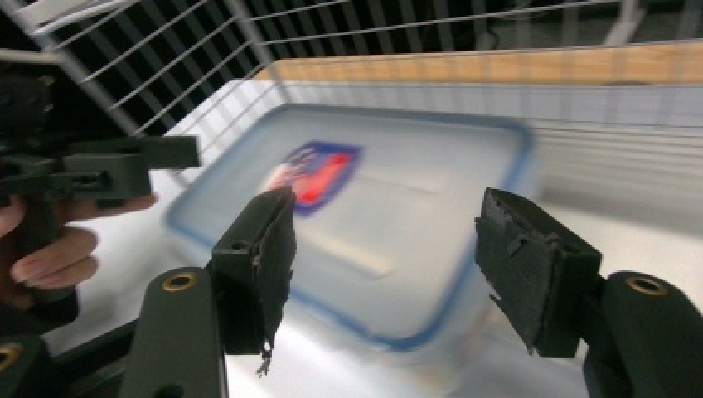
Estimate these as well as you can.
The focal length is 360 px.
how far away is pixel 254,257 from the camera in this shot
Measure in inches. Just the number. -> 2.8
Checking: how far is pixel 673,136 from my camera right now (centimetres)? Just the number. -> 21.0
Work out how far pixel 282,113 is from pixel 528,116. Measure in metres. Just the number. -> 0.187
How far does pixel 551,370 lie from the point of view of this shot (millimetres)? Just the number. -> 165
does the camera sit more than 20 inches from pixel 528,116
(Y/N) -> N
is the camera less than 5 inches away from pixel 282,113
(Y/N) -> N
